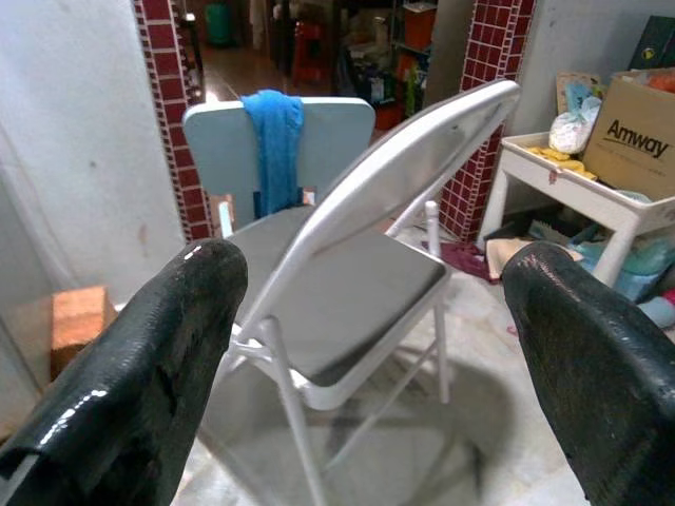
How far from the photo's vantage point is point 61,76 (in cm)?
79.5

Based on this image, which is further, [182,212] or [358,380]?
[182,212]

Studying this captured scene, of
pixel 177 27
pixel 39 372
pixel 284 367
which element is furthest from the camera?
pixel 177 27

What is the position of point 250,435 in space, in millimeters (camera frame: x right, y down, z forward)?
(-181, 389, 885)

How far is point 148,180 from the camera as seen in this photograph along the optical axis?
3.116 feet

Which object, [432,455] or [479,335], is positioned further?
[479,335]

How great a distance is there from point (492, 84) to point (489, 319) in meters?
0.862

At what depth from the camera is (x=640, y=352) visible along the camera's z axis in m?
0.062

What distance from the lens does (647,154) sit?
106.5 cm

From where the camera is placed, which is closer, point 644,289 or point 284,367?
point 284,367

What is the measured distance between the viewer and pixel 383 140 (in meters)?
0.345

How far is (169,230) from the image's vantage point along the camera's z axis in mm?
1030

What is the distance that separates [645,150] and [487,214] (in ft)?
1.470

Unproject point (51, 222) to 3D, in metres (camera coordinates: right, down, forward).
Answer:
(-0.618, -0.058, 0.913)

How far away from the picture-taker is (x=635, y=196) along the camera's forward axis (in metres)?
1.067

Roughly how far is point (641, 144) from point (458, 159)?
0.755m

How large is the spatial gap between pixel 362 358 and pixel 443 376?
1.379 ft

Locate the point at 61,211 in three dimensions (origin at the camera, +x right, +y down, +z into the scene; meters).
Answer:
(-0.593, -0.083, 0.910)

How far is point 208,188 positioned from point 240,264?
0.772 meters

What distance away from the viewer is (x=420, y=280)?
2.352 feet

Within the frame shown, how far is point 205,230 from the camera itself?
1.045 metres

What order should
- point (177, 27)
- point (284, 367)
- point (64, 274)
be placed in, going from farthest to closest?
1. point (64, 274)
2. point (177, 27)
3. point (284, 367)

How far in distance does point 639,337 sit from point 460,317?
1.169m
